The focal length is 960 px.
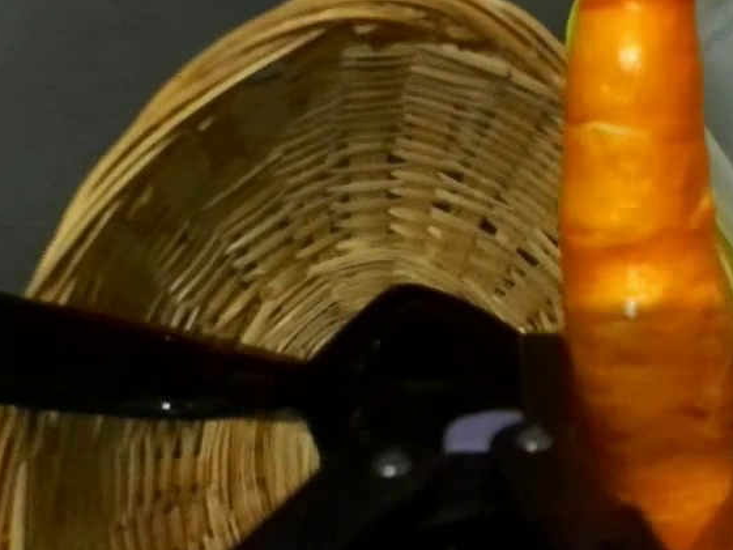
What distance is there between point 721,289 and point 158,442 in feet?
0.494

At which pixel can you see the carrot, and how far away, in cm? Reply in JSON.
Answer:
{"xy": [639, 199], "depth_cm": 14.8}

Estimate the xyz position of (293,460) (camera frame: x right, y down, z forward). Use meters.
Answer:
(-0.019, 0.050, 0.261)

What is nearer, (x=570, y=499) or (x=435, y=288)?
(x=570, y=499)

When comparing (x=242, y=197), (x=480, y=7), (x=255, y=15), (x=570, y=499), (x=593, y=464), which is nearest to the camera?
(x=570, y=499)

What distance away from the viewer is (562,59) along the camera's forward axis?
0.198 meters

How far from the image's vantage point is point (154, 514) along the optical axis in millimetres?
247

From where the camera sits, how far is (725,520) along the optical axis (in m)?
0.148

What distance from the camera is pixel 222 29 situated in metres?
0.261

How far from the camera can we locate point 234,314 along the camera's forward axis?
252 millimetres

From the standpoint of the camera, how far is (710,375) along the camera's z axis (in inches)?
5.83

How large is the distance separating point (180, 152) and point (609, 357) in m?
0.104

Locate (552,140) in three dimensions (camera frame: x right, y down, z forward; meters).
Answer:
(0.043, -0.031, 0.218)

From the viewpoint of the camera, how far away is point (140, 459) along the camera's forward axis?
0.244m

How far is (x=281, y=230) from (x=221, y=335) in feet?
0.102

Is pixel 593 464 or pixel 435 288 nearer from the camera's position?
pixel 593 464

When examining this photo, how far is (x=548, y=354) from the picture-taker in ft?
0.510

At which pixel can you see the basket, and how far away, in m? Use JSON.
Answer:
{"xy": [403, 145], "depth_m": 0.239}

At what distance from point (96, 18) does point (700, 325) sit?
17.9 cm
